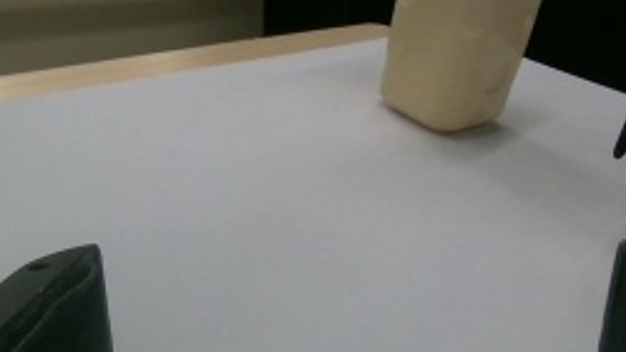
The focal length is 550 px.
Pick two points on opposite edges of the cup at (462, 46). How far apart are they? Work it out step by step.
Actual size ≈ 9.9 cm
Edge pixels: (389, 26), (520, 63)
Size in the image = sqrt((520 - 389)^2 + (63 - 26)^2) = 136 px
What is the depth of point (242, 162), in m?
0.341
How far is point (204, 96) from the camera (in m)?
0.415
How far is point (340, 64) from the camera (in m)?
0.512
